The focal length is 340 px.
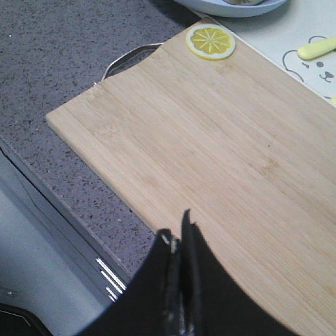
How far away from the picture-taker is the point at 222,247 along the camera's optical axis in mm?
289

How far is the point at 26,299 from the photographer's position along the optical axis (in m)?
1.040

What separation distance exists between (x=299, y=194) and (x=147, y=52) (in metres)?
0.235

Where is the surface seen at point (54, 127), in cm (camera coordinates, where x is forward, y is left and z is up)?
(33.7, 11.0, 3.9)

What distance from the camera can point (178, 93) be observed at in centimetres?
36.8

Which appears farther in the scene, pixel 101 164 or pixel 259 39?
pixel 259 39

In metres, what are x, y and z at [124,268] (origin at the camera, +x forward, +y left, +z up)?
(0.288, 0.036, -0.083)

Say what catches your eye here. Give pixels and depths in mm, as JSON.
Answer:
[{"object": "tray", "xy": [301, 28], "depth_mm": 461}]

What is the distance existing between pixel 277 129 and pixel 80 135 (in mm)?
199

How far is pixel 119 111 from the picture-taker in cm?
34.9

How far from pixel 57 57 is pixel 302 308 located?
0.353 meters

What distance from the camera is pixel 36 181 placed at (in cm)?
33.0

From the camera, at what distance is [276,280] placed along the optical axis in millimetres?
280

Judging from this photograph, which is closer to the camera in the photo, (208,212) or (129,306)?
(129,306)

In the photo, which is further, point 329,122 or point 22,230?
point 22,230

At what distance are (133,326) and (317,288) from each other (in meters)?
0.259

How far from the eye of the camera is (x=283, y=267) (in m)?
0.286

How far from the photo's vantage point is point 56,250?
3.631 feet
